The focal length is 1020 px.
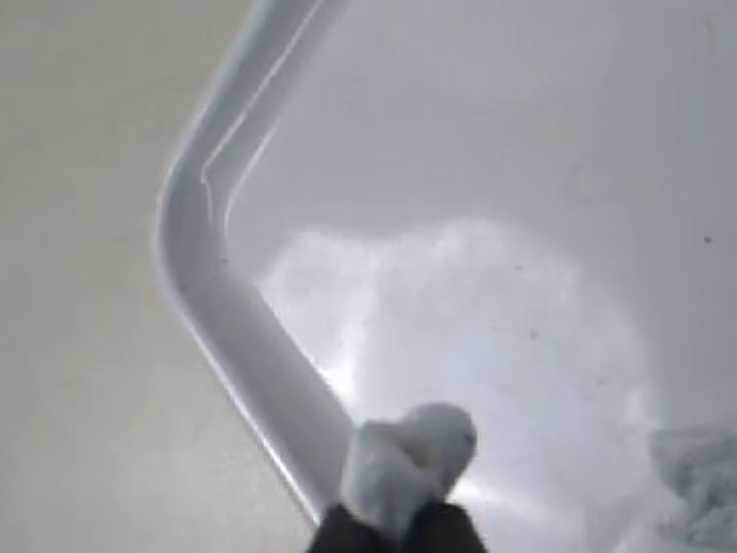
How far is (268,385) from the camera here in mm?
249

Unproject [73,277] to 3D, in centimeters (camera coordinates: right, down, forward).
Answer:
(-9.1, 0.0, 31.9)

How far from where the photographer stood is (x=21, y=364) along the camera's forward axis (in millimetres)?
333

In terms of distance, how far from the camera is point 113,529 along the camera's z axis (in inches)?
11.50

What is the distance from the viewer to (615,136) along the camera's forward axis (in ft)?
0.65

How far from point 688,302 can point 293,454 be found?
0.10 m

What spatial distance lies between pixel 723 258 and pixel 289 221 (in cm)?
11.3

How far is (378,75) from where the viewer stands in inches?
9.48

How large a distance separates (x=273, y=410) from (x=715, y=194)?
115mm

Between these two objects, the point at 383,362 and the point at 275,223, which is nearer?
the point at 383,362

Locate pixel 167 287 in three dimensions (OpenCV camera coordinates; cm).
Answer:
(-5.3, 0.3, 27.1)

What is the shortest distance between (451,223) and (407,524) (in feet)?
0.39

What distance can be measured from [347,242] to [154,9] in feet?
0.36

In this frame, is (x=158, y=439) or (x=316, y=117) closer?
(x=316, y=117)

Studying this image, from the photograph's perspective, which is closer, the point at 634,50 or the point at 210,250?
the point at 634,50

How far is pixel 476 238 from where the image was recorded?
0.22 meters

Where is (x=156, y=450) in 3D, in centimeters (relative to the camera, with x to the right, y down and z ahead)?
(-5.8, 4.8, 28.3)

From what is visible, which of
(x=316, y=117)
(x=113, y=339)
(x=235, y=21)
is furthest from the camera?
(x=113, y=339)

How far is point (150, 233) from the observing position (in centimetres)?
29.5

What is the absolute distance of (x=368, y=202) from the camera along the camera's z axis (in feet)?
0.78

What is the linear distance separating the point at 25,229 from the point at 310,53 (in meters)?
0.13

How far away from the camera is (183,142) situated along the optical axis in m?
0.28

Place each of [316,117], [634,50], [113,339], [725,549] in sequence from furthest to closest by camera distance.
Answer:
[113,339] → [316,117] → [634,50] → [725,549]
